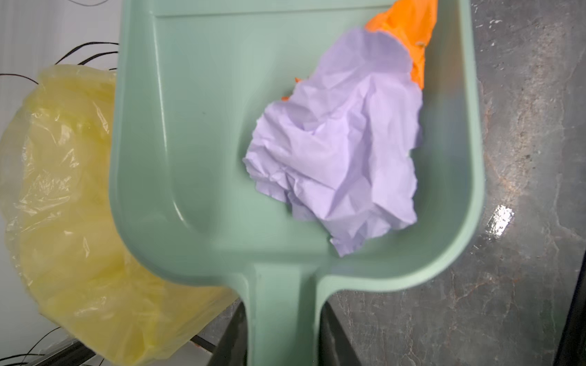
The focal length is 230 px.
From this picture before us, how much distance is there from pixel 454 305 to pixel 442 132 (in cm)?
34.3

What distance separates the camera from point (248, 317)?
0.08 metres

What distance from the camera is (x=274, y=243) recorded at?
0.367 ft

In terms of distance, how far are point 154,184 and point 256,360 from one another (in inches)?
3.19

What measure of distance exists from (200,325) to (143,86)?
175mm

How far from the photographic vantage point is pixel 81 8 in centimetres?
38.5

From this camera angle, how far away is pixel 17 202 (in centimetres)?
21.0

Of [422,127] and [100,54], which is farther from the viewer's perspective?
[100,54]

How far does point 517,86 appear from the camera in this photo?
0.990ft

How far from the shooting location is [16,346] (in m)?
0.41

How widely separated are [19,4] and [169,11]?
0.44m

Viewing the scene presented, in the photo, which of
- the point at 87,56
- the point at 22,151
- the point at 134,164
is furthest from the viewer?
the point at 87,56

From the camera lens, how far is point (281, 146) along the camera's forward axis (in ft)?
0.33

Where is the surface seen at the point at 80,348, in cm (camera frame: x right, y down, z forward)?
(-43.6, 31.6, 46.5)

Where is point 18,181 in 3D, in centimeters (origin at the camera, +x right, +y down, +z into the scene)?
(-26.0, -0.2, 21.1)

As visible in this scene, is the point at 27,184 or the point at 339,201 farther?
the point at 27,184

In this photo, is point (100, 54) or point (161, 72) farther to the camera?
point (100, 54)

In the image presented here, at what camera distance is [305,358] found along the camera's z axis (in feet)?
0.25

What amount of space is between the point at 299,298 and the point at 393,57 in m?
0.09

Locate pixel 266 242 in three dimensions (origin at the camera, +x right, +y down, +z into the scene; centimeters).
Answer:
(-1.3, 2.7, 11.2)

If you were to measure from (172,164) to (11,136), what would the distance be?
23.1cm

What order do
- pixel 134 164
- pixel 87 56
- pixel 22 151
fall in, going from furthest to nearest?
pixel 87 56
pixel 22 151
pixel 134 164

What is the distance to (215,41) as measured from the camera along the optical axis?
11.1 cm
